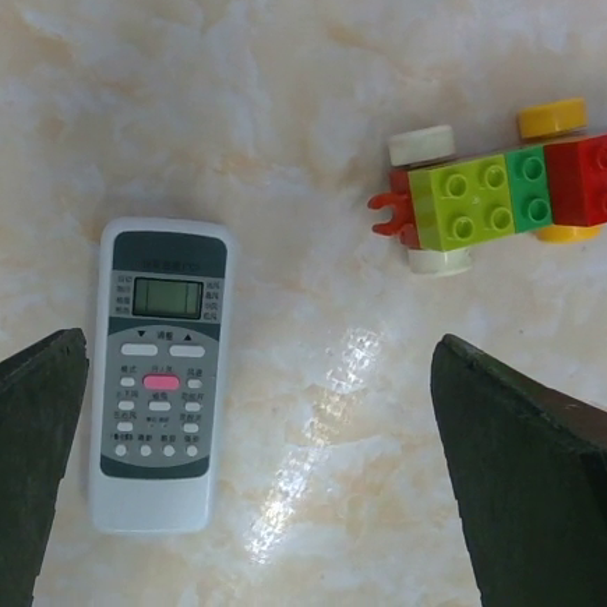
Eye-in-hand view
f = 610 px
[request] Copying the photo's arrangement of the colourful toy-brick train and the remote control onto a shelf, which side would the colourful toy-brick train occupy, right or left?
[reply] right
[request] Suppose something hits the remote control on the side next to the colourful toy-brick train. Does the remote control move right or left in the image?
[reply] left
